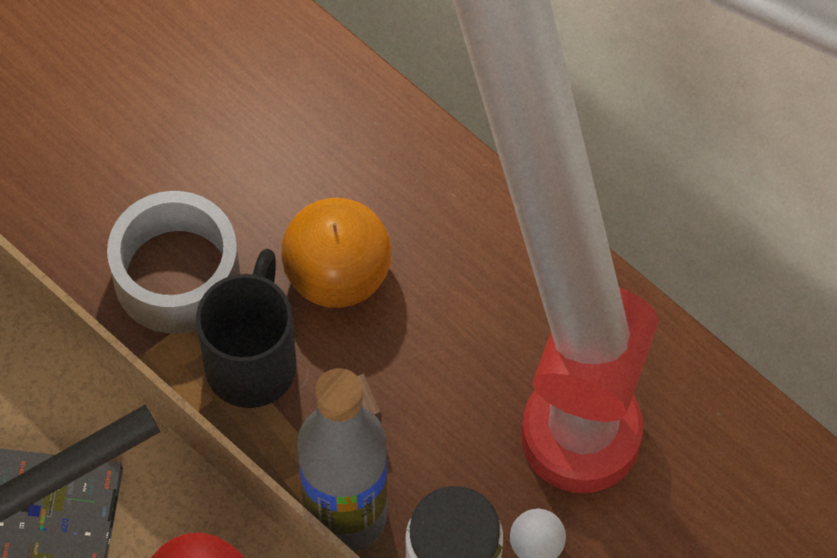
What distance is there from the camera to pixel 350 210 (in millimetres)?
1851

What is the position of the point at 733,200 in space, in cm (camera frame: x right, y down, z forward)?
(24.9, -6.2, 199.3)

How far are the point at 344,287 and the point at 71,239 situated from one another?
8.89 inches

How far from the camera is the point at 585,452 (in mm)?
1806

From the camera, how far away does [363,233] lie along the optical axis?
184.3 cm

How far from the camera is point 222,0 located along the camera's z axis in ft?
6.591

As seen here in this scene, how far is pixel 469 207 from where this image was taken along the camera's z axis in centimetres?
193.2

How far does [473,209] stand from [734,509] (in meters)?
0.306

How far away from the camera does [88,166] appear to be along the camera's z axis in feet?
6.380

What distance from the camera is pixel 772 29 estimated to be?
126.9 cm

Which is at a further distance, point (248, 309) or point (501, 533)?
point (248, 309)

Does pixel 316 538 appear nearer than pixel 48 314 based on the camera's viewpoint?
Yes

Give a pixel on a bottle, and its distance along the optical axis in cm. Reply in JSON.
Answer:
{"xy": [344, 462], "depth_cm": 167.0}

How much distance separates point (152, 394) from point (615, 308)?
1.235 ft

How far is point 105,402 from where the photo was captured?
1.858 m

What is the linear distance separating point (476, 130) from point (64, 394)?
56.5cm

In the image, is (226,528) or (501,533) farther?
(226,528)

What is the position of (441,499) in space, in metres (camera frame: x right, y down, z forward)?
(0.015, 0.147, 1.687)
